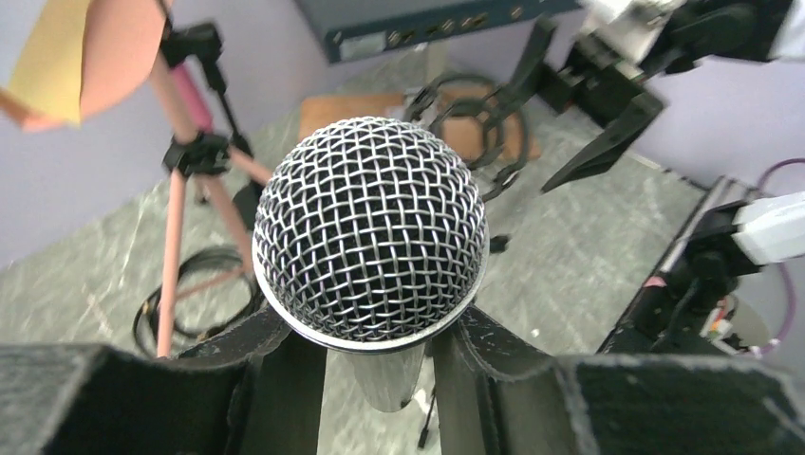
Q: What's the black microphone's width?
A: approximately 1.9 inches
